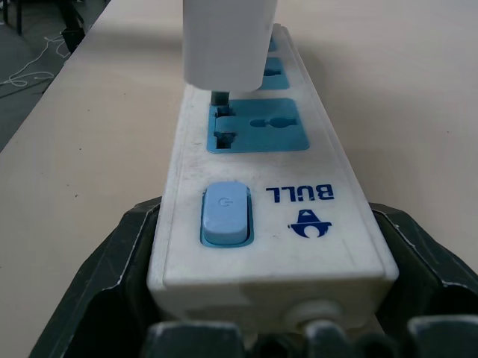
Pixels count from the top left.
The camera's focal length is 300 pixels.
What does the switch measure across?
1.2 cm

Camera distance of the switch?
6.8 cm

